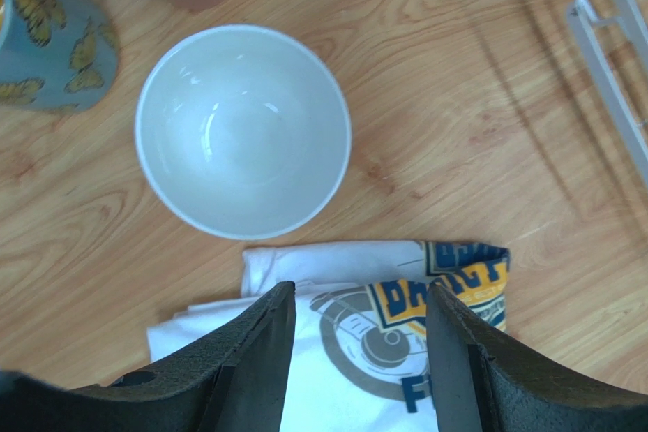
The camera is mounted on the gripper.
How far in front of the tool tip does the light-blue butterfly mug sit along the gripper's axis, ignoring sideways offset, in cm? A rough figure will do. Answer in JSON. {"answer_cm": 12}
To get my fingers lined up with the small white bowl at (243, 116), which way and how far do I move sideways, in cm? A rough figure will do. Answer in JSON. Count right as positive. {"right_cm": -8}
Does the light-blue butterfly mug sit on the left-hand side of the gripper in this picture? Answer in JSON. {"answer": true}
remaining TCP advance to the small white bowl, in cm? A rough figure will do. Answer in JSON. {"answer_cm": 18}
